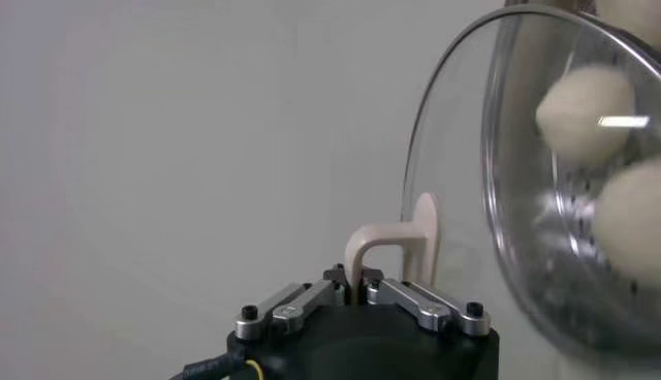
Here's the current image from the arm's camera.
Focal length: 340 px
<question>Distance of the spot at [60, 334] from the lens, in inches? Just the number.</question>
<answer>26.9</answer>
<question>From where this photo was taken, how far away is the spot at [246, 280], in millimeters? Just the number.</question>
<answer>621</answer>
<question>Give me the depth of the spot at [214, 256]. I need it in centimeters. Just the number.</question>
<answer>62.2</answer>
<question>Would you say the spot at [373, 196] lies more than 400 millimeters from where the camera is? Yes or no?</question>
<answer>Yes</answer>
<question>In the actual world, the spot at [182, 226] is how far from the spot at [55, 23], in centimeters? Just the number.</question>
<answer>41.7</answer>
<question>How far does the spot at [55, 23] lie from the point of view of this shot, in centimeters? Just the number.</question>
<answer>58.9</answer>
